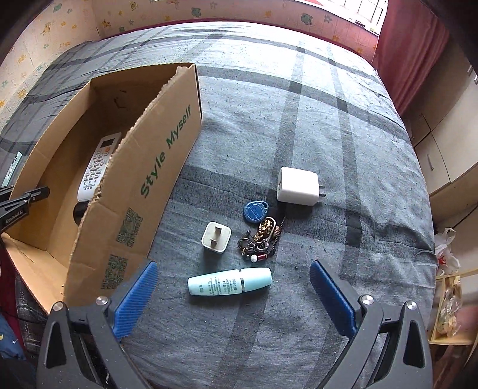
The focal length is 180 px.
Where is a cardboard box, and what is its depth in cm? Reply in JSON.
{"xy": [93, 272], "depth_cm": 10.4}
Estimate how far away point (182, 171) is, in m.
0.24
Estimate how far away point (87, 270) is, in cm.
9.7
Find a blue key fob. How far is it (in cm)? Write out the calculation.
Location: (254, 209)
Edge pixels: (243, 212), (266, 212)
Size in pixels = 266 - 243 = 23 px
True size ~ 2.8 cm
Distance from the camera = focal length * true size / size in pixels = 180 * 2.8 / 23 = 21.9 cm
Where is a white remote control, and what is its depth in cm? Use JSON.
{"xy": [97, 166], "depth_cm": 21.6}
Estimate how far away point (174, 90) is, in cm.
15.7
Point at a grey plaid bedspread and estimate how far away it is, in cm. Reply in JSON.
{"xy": [286, 97], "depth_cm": 31.4}
